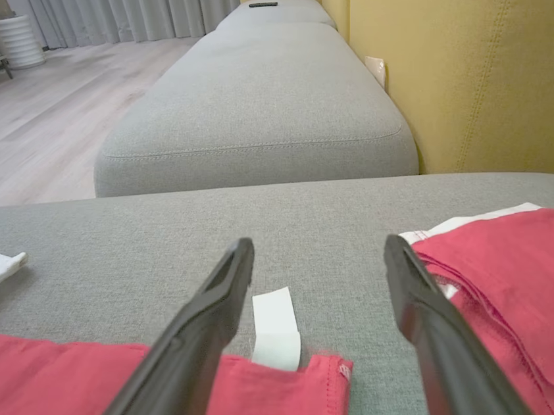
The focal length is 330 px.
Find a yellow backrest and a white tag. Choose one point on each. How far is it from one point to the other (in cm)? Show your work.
Yellow backrest: pixel (518, 57), depth ~ 39.6 cm
White tag: pixel (276, 326), depth ~ 20.3 cm
Difference across the image ~ 38.7 cm
Depth difference = 39.6 - 20.3 = 19.3 cm
Total distance = sqrt(difference across the image**2 + depth difference**2) = sqrt(38.7**2 + 19.3**2) = 43.2 cm
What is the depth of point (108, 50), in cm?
288.1
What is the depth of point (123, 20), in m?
3.048
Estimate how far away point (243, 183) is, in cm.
52.5
